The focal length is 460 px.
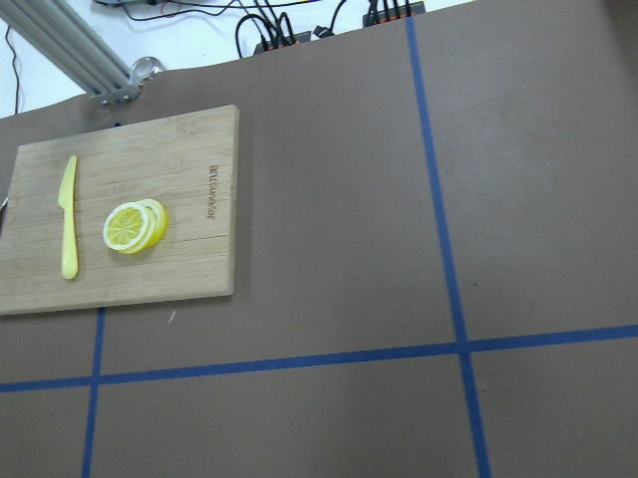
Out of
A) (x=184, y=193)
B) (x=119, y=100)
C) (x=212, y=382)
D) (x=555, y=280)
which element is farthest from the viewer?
(x=119, y=100)

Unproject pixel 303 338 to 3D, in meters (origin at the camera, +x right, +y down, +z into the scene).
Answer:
(-0.017, 0.101, 0.463)

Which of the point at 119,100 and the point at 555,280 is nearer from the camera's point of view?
the point at 555,280

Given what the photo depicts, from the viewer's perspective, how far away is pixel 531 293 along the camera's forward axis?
422 millimetres

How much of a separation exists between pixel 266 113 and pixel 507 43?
11.38 inches

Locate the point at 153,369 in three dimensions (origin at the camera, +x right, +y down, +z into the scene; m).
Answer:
(-0.179, 0.142, 0.493)

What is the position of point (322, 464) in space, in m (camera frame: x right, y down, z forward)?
(0.002, 0.207, 0.419)

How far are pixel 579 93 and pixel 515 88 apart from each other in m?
0.062

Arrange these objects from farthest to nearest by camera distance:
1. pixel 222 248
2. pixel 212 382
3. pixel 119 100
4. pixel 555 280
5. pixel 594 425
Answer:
1. pixel 119 100
2. pixel 222 248
3. pixel 212 382
4. pixel 555 280
5. pixel 594 425

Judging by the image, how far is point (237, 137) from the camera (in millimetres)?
563

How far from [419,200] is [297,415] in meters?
0.247

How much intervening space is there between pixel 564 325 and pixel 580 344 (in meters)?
0.020

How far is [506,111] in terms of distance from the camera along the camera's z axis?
49.0 cm

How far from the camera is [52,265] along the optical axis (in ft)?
1.828

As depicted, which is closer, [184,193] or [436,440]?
[436,440]

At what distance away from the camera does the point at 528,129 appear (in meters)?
0.476

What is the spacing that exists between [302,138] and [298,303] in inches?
7.74

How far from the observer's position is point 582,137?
459 mm

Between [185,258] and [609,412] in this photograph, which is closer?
[609,412]

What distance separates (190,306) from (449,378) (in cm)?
27.9

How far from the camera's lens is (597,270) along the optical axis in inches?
16.31

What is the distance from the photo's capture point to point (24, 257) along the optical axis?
0.573 metres

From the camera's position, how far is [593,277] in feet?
1.356
